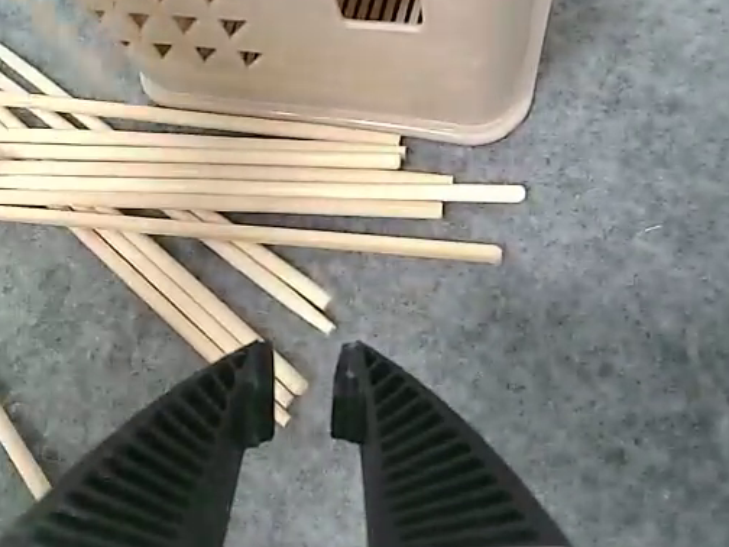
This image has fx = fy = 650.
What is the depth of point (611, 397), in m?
0.185
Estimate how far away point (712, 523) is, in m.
0.169
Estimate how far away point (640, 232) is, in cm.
19.9
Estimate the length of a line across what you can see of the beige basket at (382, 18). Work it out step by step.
Physical span ≈ 14.8 cm
Edge pixels: (104, 26), (546, 26)
Apparent span = 546 - 104 = 442 px
